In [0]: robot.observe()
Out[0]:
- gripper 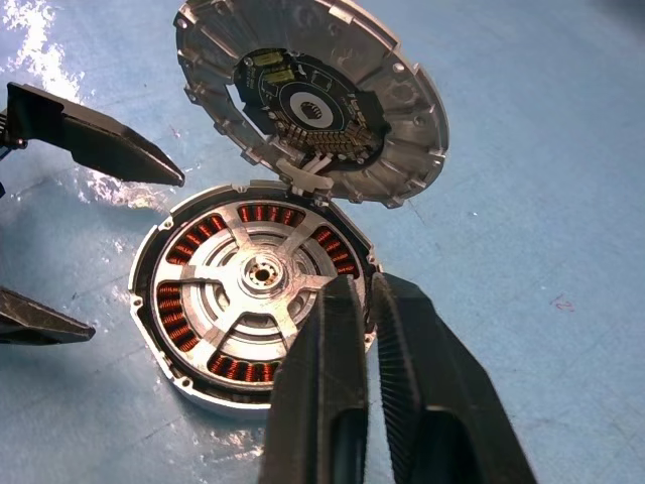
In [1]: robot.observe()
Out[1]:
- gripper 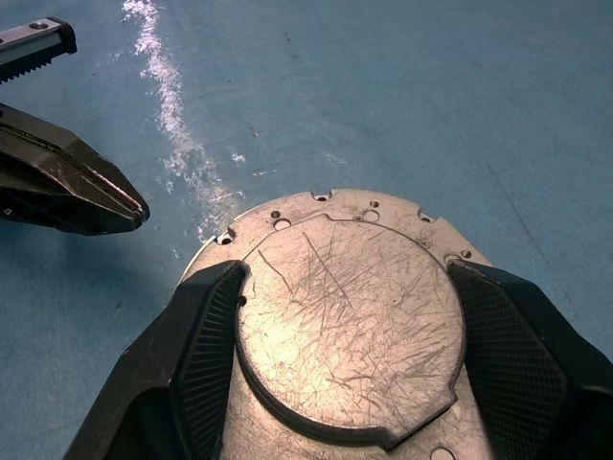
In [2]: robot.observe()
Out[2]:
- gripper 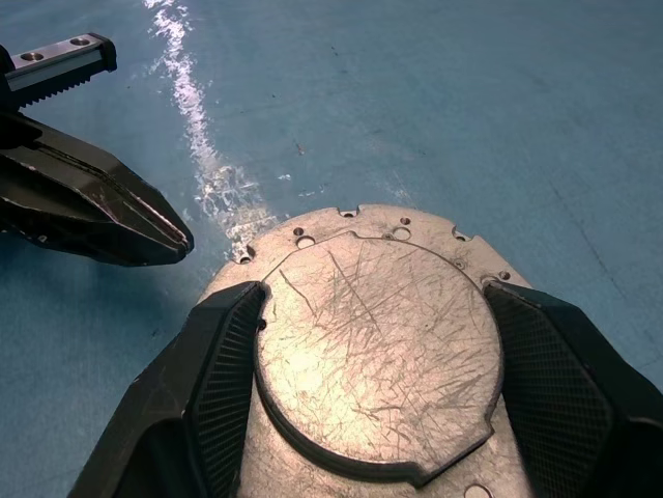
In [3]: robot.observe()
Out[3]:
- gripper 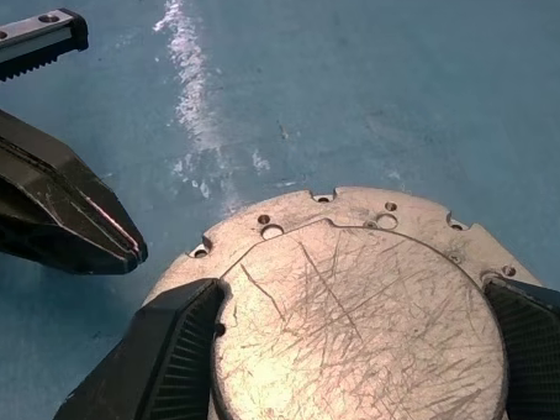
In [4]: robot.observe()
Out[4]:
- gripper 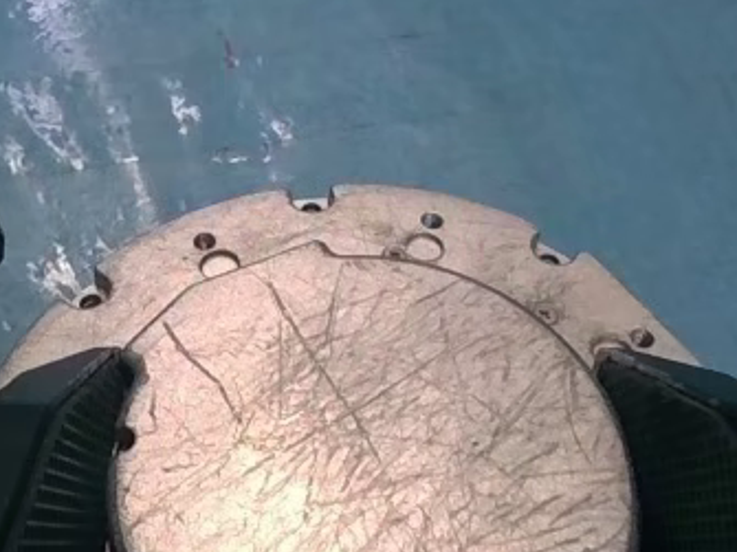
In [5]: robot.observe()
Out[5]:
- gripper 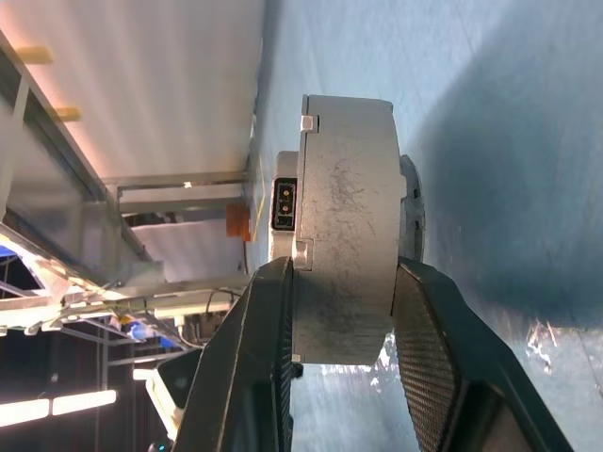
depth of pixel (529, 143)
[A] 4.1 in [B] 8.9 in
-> A
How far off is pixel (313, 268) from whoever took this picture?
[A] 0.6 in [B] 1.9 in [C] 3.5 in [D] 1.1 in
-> C
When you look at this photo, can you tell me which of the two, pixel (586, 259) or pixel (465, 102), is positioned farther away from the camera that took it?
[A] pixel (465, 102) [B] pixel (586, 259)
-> A
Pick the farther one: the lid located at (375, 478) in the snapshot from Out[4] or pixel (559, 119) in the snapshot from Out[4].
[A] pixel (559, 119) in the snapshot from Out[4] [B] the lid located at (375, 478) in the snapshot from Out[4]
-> A
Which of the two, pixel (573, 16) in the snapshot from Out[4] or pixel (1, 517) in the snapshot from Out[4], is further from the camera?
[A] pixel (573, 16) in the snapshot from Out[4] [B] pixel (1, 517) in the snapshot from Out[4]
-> A
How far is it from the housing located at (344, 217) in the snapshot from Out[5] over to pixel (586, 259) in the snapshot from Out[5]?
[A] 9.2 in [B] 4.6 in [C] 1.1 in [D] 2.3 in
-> D
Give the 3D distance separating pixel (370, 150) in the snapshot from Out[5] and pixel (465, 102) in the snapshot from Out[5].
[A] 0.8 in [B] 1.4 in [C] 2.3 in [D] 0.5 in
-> C
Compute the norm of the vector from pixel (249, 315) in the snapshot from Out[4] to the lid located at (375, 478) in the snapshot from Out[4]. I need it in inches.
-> 1.0 in
